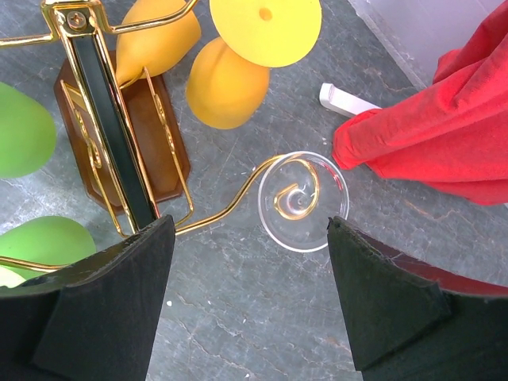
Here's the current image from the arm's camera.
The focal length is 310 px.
Operator: Tool tip moves 3.4 inches along its heading. Still short of the red cloth at column 421, row 130 afterwards?
Robot: yes
Operator: Is the red cloth at column 421, row 130 sitting left or right of the fingertips?
Robot: right
Operator: Quick one: is the small screw at column 76, row 20 leftward of the tool tip?
Robot: yes
